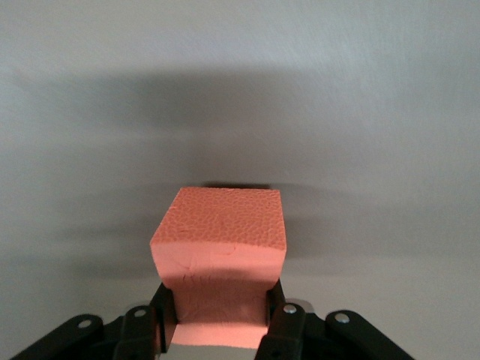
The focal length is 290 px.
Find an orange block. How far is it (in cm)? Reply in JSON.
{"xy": [219, 243], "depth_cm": 12.0}
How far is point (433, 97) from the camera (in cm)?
15.4
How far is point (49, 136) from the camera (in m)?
0.174
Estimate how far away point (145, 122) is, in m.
0.168
